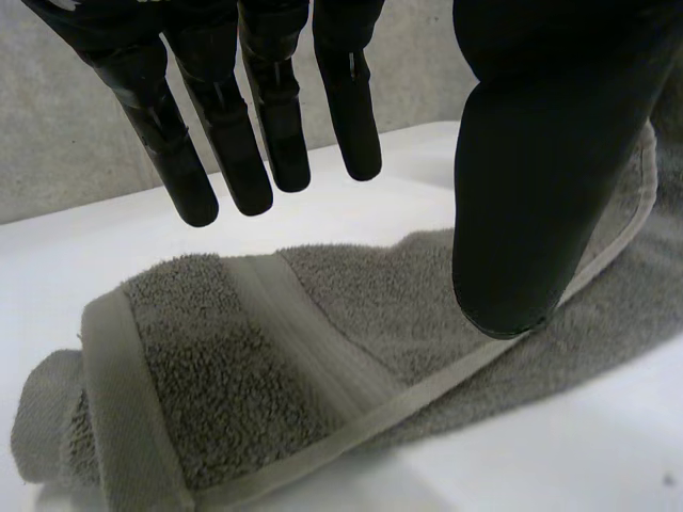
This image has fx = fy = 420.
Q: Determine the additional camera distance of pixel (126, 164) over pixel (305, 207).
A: Estimated 13.8 cm.
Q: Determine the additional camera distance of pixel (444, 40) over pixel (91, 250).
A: Estimated 48.3 cm.
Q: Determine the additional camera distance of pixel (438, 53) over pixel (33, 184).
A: Estimated 34.6 cm.
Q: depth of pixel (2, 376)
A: Roughly 24.7 cm.
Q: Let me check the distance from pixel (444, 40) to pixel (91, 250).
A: About 82.9 cm, straight-line.
